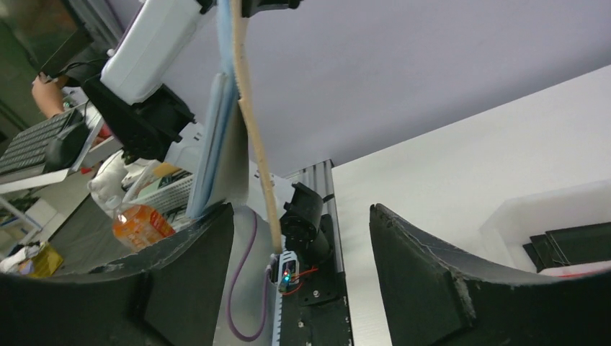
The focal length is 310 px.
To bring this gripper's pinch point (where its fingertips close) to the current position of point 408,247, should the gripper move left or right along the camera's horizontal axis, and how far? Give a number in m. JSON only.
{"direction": "right", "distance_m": 0.033}

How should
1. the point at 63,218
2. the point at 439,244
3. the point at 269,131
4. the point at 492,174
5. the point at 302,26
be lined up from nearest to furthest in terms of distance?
the point at 439,244 → the point at 492,174 → the point at 302,26 → the point at 269,131 → the point at 63,218

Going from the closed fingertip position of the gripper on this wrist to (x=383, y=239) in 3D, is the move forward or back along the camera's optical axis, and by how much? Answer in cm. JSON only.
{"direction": "back", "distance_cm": 2.7}

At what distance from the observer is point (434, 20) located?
0.634 m

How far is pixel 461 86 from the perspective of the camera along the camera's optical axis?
0.714 m

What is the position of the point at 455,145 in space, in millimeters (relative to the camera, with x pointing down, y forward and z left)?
(-62, 661, -321)

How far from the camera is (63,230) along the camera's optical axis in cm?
368.2

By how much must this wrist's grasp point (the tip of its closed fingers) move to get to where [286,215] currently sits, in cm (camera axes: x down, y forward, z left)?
(4.7, 33.1, 2.5)

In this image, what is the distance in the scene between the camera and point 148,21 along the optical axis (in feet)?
1.094

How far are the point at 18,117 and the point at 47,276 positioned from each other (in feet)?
8.555

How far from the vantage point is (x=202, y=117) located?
30.44 inches

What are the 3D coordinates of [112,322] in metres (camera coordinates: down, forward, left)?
(0.027, 0.057, 0.035)

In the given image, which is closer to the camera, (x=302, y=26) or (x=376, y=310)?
(x=376, y=310)

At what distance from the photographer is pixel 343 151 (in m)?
0.822

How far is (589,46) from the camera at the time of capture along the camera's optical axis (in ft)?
2.161

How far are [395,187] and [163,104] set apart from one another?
1.490ft

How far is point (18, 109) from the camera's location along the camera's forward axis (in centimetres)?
406.9

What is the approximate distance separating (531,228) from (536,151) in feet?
0.656

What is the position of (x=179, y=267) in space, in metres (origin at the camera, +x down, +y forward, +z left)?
(0.025, 0.084, 0.034)

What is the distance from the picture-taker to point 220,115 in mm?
120

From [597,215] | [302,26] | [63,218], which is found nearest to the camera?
[597,215]

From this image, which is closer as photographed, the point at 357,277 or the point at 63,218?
the point at 357,277

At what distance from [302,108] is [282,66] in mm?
110

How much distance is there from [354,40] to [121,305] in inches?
27.16

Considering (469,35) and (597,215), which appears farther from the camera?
(469,35)

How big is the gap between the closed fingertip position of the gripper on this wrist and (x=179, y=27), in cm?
28.4

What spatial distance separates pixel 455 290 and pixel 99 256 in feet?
10.927
